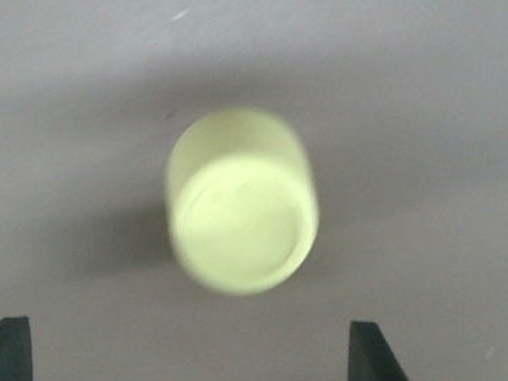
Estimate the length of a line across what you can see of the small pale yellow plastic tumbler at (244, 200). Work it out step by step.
True span ~ 5.8 cm
Opposite edges: (168, 209), (314, 193)
Span in pixels = sqrt((314 - 168)**2 + (209 - 193)**2) = 147 px
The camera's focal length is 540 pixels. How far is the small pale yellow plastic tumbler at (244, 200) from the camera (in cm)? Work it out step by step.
Depth = focal length * true span / span in pixels = 540 * 5.8 / 147 = 21.3 cm
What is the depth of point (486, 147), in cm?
29.5
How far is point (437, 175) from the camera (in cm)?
29.7
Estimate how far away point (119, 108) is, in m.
0.287
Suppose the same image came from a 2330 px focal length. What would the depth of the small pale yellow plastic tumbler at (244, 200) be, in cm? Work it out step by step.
Depth = focal length * true span / span in pixels = 2330 * 5.8 / 147 = 91.9 cm
